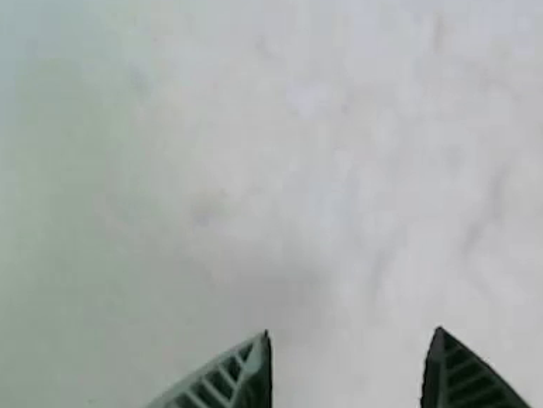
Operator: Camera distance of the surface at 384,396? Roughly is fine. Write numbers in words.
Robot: Fifteen centimetres.
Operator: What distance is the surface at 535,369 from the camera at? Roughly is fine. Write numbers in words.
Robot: Fifteen centimetres.
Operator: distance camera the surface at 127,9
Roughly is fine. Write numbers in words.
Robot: Eighteen centimetres.
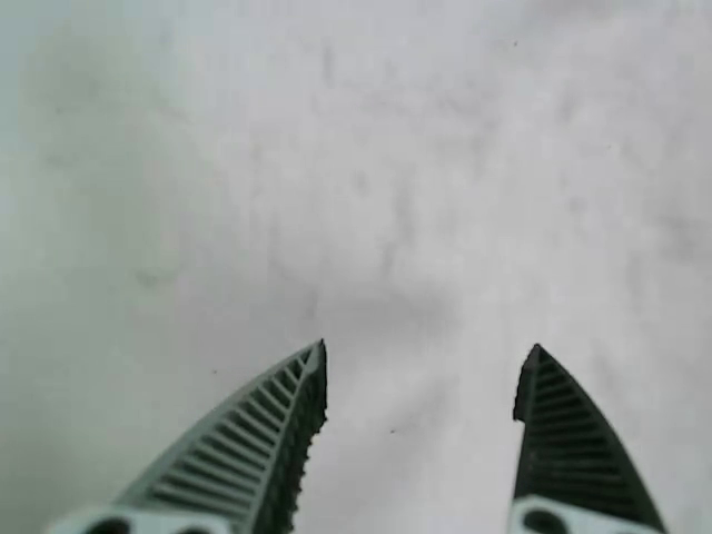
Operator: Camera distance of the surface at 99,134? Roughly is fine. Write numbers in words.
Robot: Fourteen centimetres.
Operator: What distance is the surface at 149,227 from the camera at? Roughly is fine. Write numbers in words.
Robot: Fourteen centimetres.
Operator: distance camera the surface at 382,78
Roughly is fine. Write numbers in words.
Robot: Thirteen centimetres.
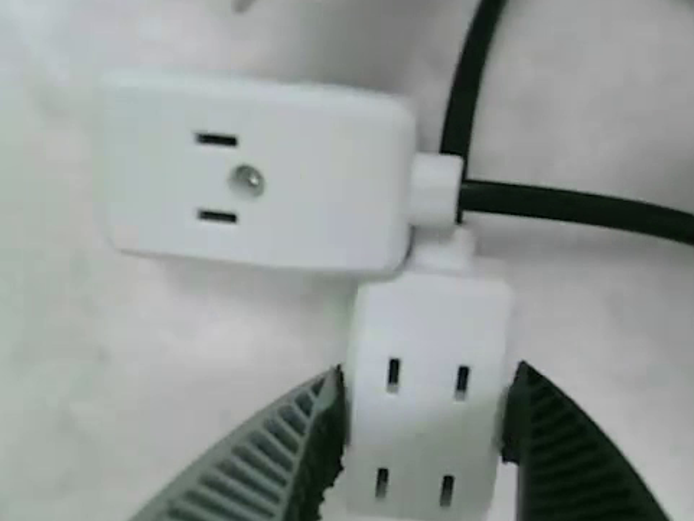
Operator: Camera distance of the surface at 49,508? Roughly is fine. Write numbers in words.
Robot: Fifteen centimetres.
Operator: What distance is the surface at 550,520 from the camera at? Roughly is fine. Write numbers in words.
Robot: Nine centimetres.
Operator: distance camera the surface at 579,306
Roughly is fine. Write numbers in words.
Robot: Eleven centimetres.
